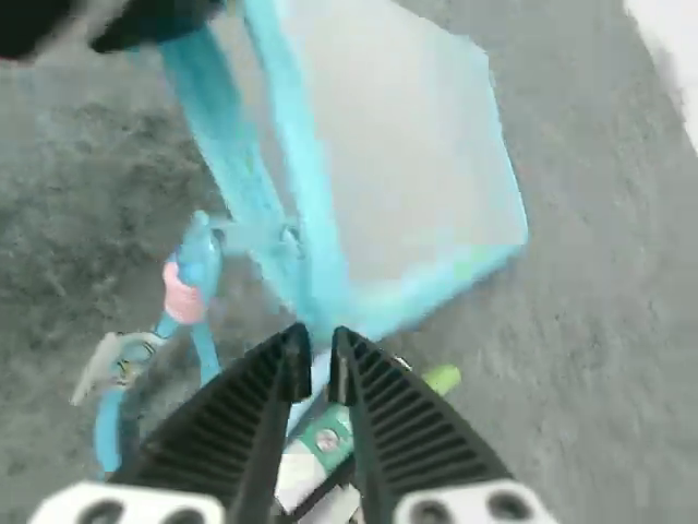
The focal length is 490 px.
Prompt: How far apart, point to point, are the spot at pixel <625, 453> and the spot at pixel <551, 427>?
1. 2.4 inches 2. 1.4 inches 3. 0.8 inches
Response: 1.

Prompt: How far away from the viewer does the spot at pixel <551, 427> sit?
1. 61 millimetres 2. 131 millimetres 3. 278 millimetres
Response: 3.

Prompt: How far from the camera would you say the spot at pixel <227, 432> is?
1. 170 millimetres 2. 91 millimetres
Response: 2.

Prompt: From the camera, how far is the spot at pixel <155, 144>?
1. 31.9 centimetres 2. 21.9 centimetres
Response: 2.

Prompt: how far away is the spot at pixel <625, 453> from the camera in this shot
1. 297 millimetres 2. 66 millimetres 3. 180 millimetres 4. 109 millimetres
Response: 1.

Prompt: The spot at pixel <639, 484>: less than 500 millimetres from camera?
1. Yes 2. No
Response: 1.

